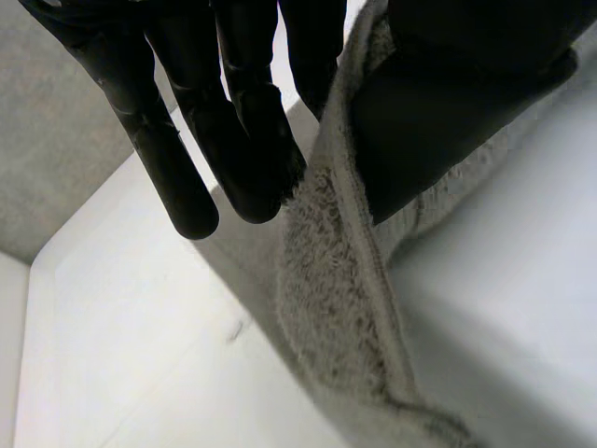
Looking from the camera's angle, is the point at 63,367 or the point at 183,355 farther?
the point at 63,367

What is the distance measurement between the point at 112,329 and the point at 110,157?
0.442 metres

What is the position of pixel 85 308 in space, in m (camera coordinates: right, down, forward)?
(-0.262, 0.100, 0.445)

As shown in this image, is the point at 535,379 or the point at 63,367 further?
the point at 63,367

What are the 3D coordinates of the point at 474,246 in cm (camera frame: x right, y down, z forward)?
(9.9, 1.1, 20.5)

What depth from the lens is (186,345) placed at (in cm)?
29.7

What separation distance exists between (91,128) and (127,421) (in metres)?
0.568

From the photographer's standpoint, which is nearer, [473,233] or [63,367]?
[473,233]

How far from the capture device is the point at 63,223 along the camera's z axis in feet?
2.314

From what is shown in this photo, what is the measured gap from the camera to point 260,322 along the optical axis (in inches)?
10.50

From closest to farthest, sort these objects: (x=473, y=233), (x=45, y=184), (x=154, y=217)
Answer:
1. (x=473, y=233)
2. (x=154, y=217)
3. (x=45, y=184)

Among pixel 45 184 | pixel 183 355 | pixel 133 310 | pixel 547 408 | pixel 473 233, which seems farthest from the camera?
pixel 45 184

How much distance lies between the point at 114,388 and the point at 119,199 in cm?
36.2

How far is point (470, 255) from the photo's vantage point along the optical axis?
204 millimetres

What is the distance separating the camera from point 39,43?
58.9 centimetres

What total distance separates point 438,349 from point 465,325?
1.8 centimetres

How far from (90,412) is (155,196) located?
287mm

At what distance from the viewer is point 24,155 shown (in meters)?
0.633

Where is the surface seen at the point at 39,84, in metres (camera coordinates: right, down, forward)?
(-0.435, -0.239, 0.608)

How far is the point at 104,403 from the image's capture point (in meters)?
0.316

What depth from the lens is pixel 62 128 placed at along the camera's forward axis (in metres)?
0.648

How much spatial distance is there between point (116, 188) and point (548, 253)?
65.2 centimetres

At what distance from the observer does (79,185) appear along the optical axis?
69.6 cm
